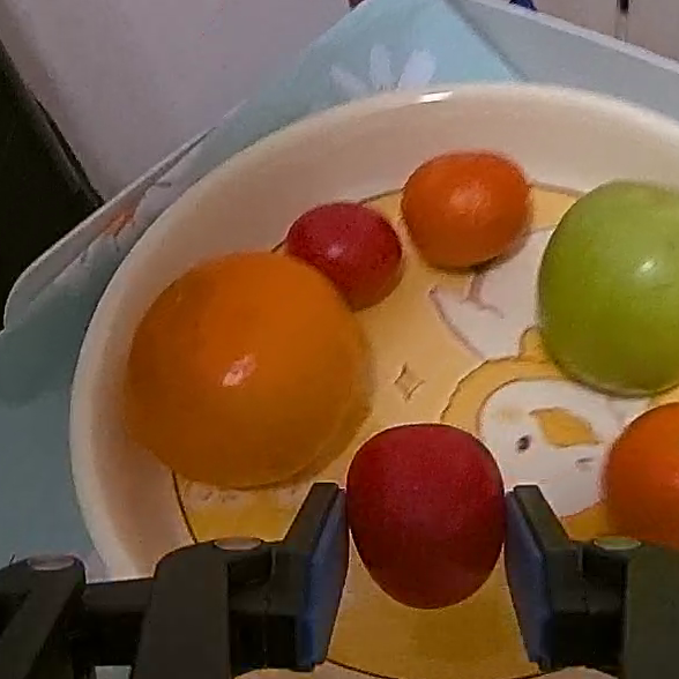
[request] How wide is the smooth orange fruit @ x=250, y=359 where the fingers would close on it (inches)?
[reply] 2.4 inches.
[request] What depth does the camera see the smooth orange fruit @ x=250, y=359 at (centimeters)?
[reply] 19.1 centimeters.
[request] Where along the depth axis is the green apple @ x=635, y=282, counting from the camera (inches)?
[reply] 7.9 inches.
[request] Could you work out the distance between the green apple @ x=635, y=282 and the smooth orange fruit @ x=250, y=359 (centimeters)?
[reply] 9.1 centimeters.
